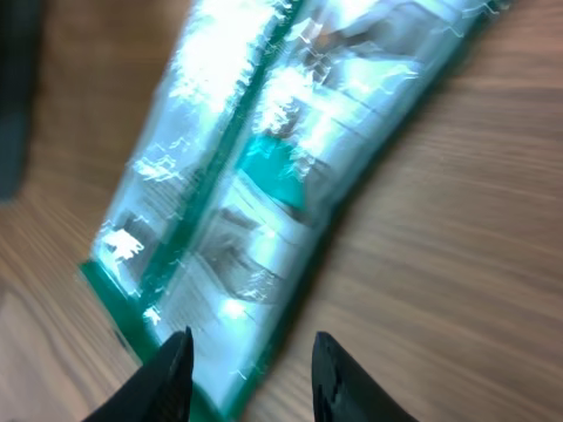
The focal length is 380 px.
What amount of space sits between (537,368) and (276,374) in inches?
3.92

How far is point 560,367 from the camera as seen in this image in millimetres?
117

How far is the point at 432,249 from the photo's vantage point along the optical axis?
0.453ft

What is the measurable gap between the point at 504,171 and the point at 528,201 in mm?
11

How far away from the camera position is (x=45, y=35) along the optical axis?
33.7 centimetres

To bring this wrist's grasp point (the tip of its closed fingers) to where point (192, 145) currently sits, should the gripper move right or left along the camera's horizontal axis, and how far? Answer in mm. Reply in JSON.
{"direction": "left", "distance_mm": 38}

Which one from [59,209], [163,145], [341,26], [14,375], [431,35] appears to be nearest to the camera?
[431,35]

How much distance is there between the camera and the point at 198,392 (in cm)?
18.6

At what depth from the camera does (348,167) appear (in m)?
0.14

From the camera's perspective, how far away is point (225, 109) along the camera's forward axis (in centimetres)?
18.1

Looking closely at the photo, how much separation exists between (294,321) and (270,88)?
10.3 cm

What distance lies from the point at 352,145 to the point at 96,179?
0.688 feet

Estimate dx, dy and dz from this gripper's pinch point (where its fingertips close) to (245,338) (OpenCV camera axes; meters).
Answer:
(-0.008, 0.021, 0.070)

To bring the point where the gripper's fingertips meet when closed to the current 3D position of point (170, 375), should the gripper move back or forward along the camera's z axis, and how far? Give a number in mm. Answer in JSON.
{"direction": "back", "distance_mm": 25}

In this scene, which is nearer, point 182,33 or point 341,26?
point 341,26

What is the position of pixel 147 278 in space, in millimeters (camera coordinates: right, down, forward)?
(-75, 38, 208)

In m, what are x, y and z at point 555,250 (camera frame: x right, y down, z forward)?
(0.081, 0.012, 0.118)

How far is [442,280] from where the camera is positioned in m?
0.14

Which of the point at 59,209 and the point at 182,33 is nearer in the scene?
the point at 182,33

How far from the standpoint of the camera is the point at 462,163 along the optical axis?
0.438 feet

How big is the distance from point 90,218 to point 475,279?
0.822 feet

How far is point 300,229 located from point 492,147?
0.228 ft

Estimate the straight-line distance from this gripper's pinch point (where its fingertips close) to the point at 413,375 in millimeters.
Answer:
75

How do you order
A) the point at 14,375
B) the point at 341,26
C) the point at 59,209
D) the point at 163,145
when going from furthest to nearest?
the point at 14,375, the point at 59,209, the point at 163,145, the point at 341,26

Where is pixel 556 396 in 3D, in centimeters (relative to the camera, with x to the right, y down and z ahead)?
(8.0, 5.4, 11.7)

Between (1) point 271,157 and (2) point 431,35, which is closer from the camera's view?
(2) point 431,35

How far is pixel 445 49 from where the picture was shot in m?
0.12
